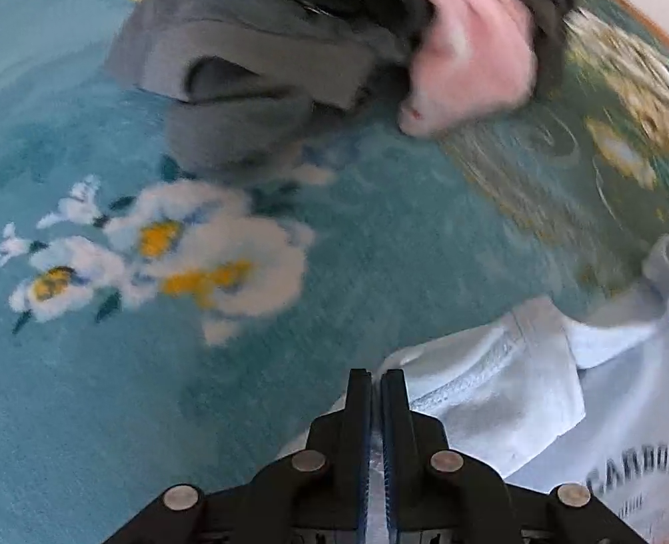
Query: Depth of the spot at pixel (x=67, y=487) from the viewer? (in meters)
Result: 0.137m or so.
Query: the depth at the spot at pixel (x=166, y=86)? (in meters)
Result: Close to 0.208m.
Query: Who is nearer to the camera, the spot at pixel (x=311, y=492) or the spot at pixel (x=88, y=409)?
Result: The spot at pixel (x=311, y=492) is the nearer one.
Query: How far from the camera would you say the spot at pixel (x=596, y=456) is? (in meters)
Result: Roughly 0.165m.
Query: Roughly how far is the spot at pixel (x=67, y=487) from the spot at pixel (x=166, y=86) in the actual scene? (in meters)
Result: Looks like 0.216m.
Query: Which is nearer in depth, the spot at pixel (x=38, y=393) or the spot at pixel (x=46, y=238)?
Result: The spot at pixel (x=38, y=393), it seems.
